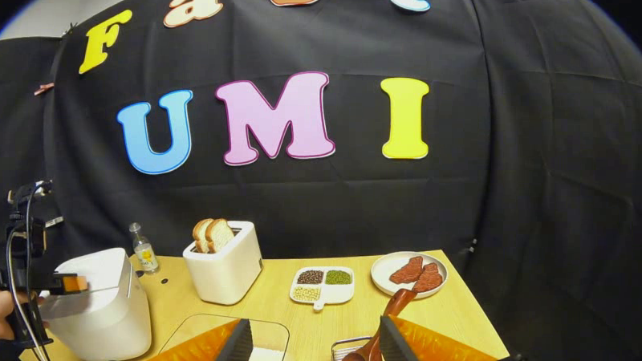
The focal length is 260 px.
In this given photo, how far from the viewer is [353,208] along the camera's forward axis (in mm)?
834

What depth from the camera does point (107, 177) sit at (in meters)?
0.731

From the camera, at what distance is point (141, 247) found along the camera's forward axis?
62.5 centimetres

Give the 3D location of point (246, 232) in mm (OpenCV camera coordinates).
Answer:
(-191, 149, 629)

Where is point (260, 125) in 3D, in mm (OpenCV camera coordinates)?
(-187, -199, 776)

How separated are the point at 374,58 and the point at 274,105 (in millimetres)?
369

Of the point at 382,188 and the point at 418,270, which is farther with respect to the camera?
the point at 382,188

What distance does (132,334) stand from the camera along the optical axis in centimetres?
28.4

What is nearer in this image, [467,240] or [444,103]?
[444,103]

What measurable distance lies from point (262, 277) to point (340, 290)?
0.229 meters

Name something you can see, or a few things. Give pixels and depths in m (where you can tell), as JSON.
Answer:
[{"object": "cooker", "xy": [107, 310], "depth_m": 0.259}, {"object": "white toaster", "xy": [225, 266], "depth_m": 0.505}, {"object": "brown wooden spoon", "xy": [374, 347]}, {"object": "small bottle", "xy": [144, 249], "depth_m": 0.628}]

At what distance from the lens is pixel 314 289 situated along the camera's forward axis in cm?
56.7

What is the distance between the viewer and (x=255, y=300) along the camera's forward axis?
53.9 cm

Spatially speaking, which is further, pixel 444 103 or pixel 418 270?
pixel 444 103

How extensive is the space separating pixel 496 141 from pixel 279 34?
858 mm

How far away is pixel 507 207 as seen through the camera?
0.732 metres

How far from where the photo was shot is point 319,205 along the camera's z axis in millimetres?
830

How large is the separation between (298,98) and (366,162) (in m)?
0.313
